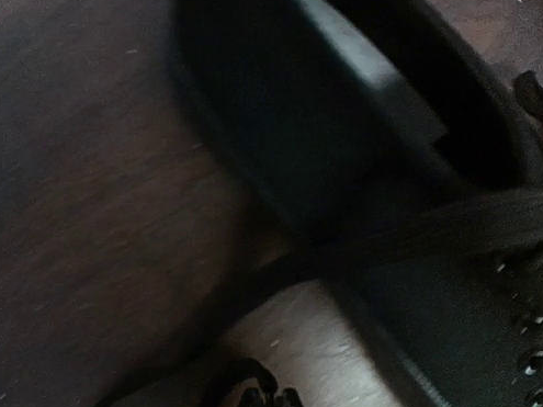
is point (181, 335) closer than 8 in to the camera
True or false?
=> true
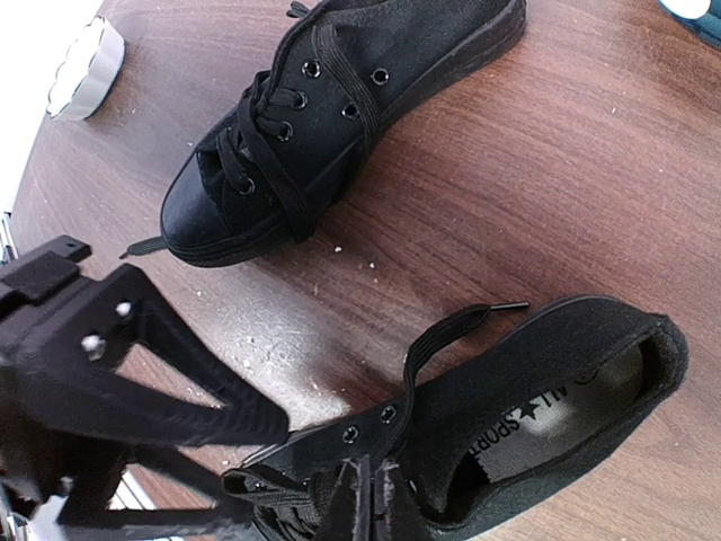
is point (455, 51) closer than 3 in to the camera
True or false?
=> false
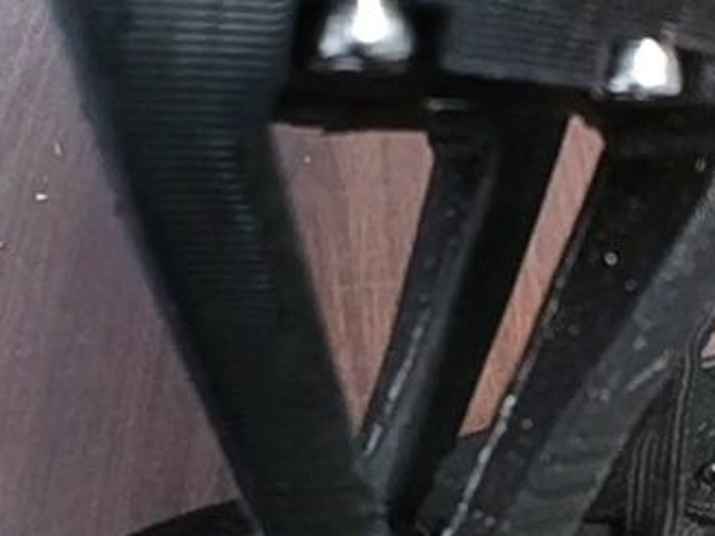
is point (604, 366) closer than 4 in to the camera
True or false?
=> true
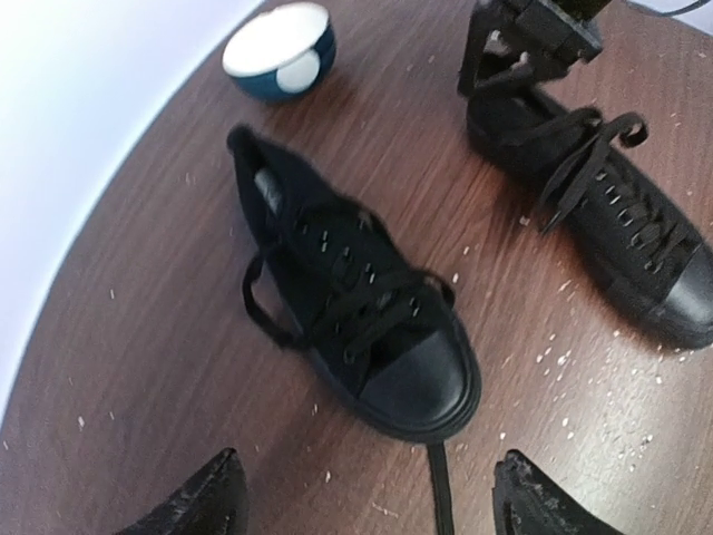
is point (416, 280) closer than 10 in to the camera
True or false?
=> true
